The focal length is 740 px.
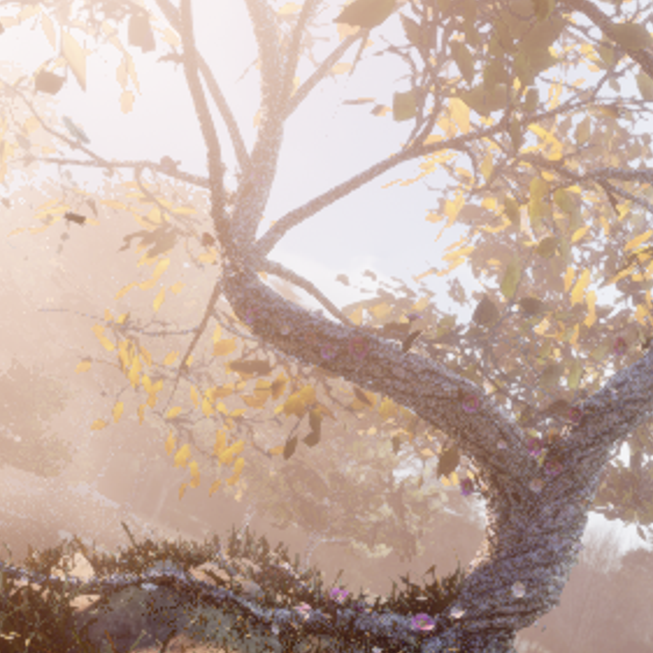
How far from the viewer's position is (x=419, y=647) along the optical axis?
38.4 ft

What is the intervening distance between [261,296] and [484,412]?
16.3 feet

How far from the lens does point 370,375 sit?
14.1 m

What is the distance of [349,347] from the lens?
534 inches

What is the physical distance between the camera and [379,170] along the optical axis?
1731 centimetres

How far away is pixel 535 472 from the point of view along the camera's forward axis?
13.8 metres

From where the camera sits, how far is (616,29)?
47.6ft

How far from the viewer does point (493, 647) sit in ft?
39.7

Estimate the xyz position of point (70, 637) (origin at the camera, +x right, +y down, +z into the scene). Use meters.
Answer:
(-4.22, 5.17, 11.71)

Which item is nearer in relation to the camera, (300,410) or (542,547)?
(542,547)

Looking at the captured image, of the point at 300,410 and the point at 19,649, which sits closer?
the point at 19,649

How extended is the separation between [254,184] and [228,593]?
10058 mm

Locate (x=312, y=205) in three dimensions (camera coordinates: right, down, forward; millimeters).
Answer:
(-246, -2459, 17338)

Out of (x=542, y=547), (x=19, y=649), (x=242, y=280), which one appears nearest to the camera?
(x=19, y=649)

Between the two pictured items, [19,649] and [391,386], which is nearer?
[19,649]

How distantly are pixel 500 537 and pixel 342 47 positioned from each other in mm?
12977

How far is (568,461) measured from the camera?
1314 centimetres

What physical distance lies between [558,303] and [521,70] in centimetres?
3690

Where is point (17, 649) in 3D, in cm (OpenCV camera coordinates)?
(-472, 495, 1082)

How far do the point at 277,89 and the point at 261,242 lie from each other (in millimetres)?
5062

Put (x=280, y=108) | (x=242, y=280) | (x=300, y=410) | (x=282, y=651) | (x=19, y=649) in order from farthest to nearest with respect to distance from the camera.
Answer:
(x=300, y=410)
(x=280, y=108)
(x=242, y=280)
(x=282, y=651)
(x=19, y=649)

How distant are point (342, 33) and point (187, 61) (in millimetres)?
6008

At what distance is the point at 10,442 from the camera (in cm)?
4153
